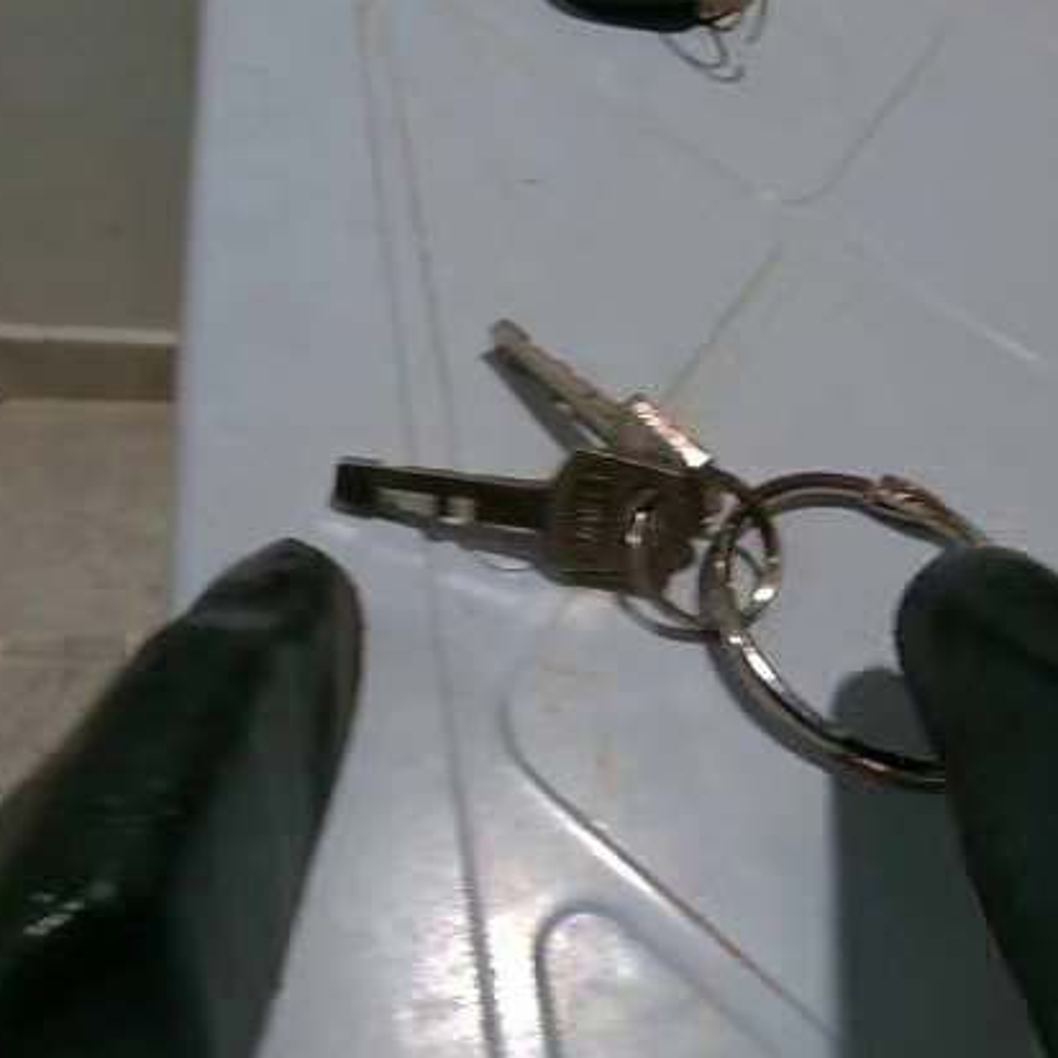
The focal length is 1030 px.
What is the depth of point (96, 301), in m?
0.927
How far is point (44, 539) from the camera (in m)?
0.907
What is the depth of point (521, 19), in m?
0.186
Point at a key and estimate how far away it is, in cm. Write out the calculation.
Location: (577, 516)
Endpoints: (354, 459), (689, 542)
Span in the image = √((689 - 354)² + (542 - 459)²) = 345 px
Real span ≈ 3.8 cm
Depth = focal length · real span / span in the image = 1030 · 3.8 / 345 = 11.3 cm
